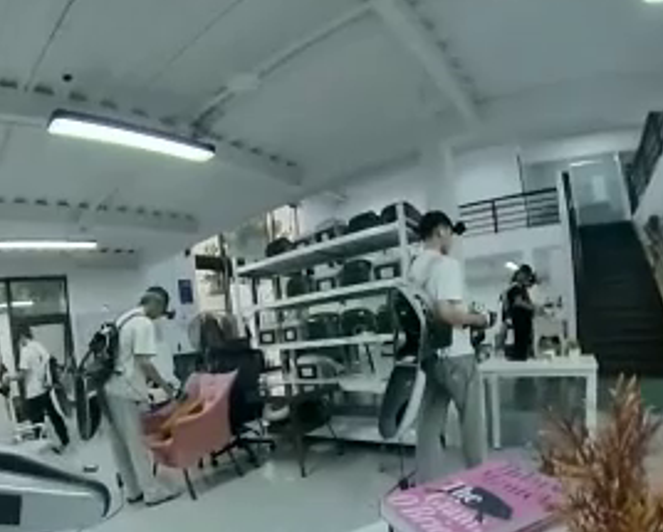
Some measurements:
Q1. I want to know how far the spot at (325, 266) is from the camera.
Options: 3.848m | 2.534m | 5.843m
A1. 3.848m

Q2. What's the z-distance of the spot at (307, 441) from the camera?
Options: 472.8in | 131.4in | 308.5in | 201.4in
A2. 131.4in

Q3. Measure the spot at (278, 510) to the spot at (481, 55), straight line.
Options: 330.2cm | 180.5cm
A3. 330.2cm

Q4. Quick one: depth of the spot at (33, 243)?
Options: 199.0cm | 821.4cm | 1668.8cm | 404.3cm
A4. 404.3cm

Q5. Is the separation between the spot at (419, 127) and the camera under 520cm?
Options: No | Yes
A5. Yes

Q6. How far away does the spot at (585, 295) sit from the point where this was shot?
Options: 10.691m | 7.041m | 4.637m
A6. 4.637m

